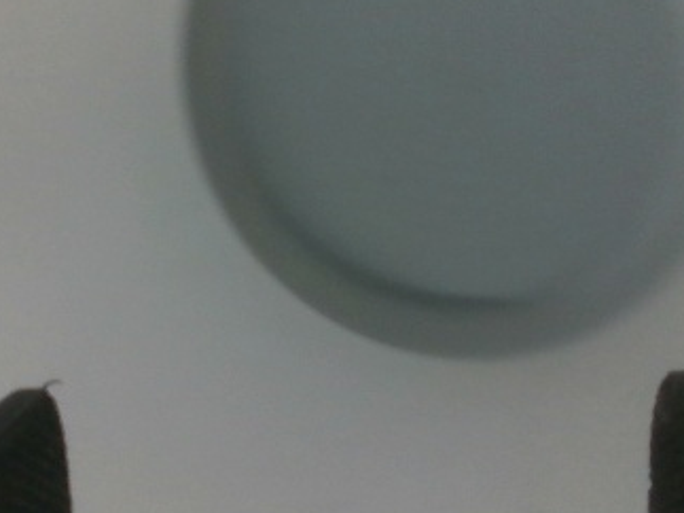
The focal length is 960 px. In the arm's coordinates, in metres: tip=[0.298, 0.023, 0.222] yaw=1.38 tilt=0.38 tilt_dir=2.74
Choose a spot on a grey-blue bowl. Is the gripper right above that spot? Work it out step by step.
Grey-blue bowl: at (454, 79)
Where the gripper would land: (299, 291)
Error right in the image ≈ 0.056 m
Error up in the image ≈ 0.069 m
Image right, in the arm's axes = (cos(yaw), sin(yaw)) = (cos(1.38), sin(1.38)) = (0.190, 0.982)
Image up, in the arm's axes = (-sin(yaw), cos(yaw)) = (-0.982, 0.190)
Move = error right × image right + error up × image up = 0.056 × (0.190, 0.982) + 0.069 × (-0.982, 0.190) = (-0.057, 0.068) m
New position = tip + move = (0.298, 0.023) + (-0.057, 0.068) = (0.241, 0.091) m
Length of the move = √((-0.057)² + 0.068²) = 0.089 m
Lined up (within 0.02 m)? 0.089 ≥ 0.02, so no
